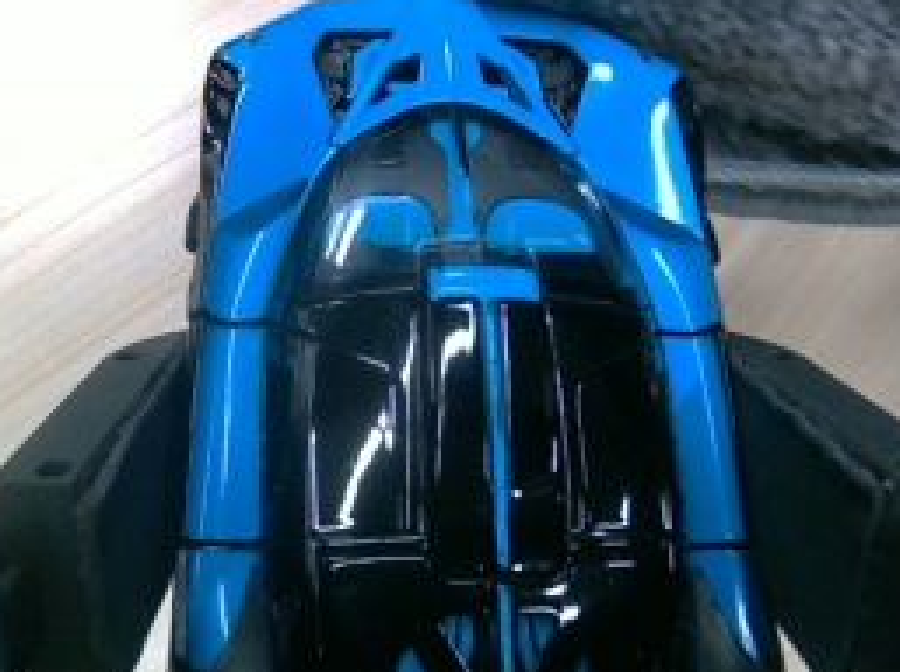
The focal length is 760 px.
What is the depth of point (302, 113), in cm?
8.8
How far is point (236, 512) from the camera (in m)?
0.077
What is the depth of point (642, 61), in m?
0.094
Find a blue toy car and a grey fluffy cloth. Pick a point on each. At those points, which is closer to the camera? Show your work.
Blue toy car: at (467, 572), depth ≈ 7.2 cm
Grey fluffy cloth: at (828, 15), depth ≈ 11.1 cm
Comparison: 7.2 < 11.1
Answer: blue toy car
